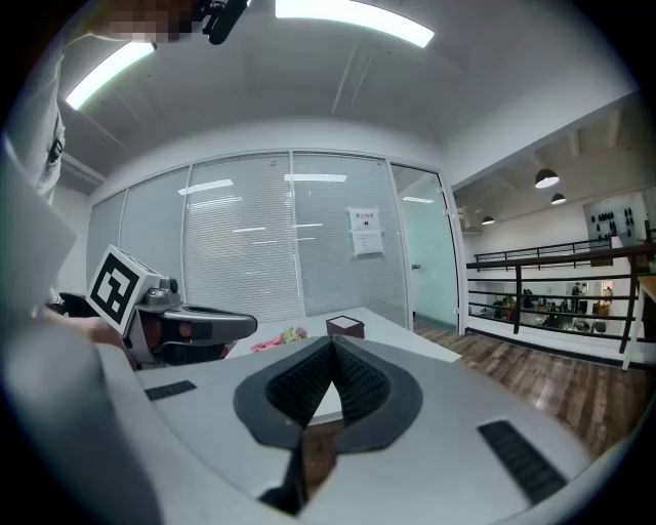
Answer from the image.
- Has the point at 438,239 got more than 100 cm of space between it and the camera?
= Yes
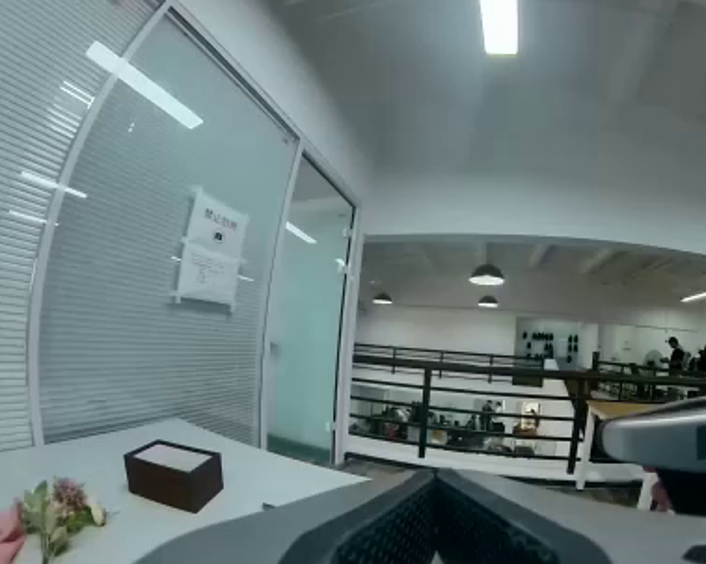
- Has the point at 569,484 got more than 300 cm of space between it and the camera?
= No
